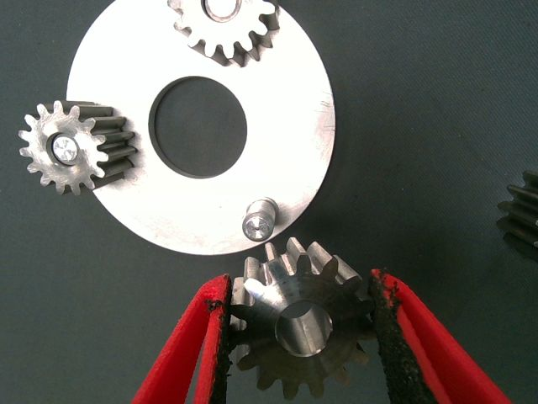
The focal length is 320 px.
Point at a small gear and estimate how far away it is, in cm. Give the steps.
Location: (77, 146)
Opposite edges: (73, 193), (79, 103)
Size in the image = sqrt((79 - 73)^2 + (193 - 103)^2) = 90 px
Real size: about 4.0 cm
Depth = focal length * real size / size in the image = 320 * 4.0 / 90 = 14.2 cm
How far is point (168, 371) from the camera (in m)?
0.06
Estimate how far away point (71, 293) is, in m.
0.20
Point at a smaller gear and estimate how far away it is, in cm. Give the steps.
Location: (299, 319)
Opposite edges: (297, 241), (305, 383)
Size in the image = sqrt((305 - 297)^2 + (383 - 241)^2) = 142 px
Real size: about 3.9 cm
Depth = focal length * real size / size in the image = 320 * 3.9 / 142 = 8.8 cm
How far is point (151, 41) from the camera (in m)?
0.15
